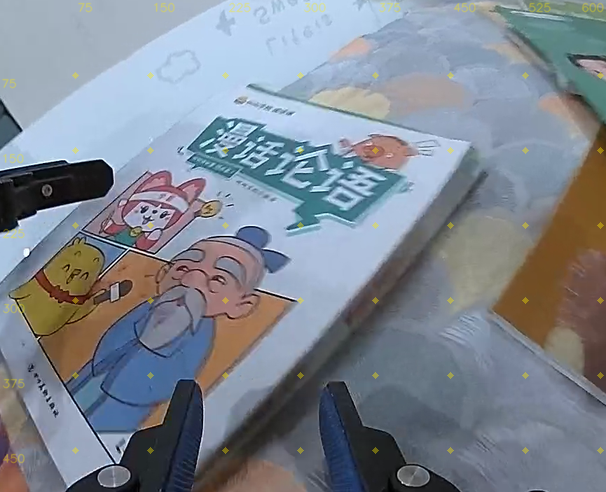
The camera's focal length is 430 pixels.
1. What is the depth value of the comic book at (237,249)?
It's about 7.0 inches away.
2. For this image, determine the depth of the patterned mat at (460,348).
The patterned mat at (460,348) sits about 5.5 inches away.
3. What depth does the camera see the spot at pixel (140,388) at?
About 5.7 inches from the camera.
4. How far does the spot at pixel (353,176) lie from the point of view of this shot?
Roughly 7.5 inches.
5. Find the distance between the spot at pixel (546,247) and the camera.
6.0 inches or so.
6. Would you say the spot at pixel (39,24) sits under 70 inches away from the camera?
Yes.
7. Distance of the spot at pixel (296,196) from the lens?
It's roughly 7.5 inches from the lens.
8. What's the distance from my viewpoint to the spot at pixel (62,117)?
It's about 17.6 inches away.
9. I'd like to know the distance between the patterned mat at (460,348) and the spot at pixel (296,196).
That's roughly 3.8 inches.
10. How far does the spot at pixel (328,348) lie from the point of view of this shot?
5.8 inches from the camera.
